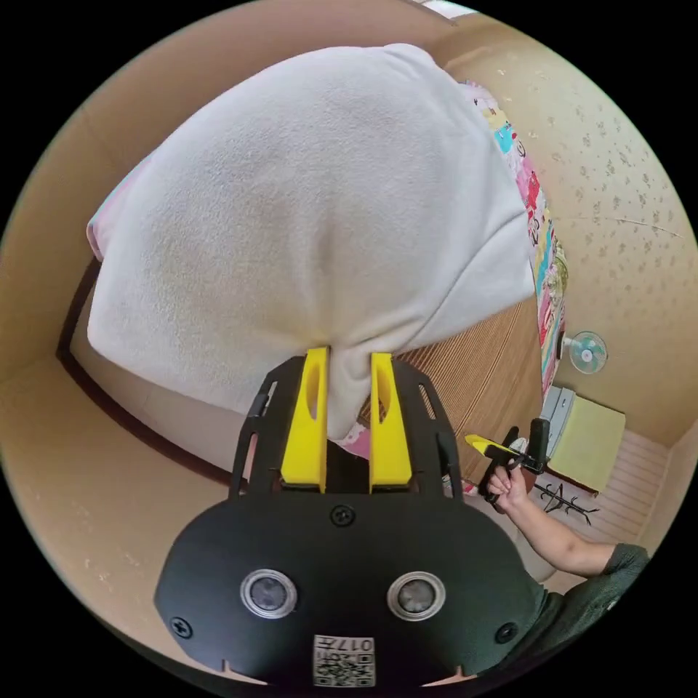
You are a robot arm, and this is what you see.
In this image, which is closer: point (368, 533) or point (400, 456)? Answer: point (368, 533)
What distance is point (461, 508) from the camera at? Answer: 4.6 cm
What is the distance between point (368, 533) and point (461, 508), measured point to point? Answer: 2.9 cm
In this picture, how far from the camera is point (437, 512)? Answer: 4.6 cm
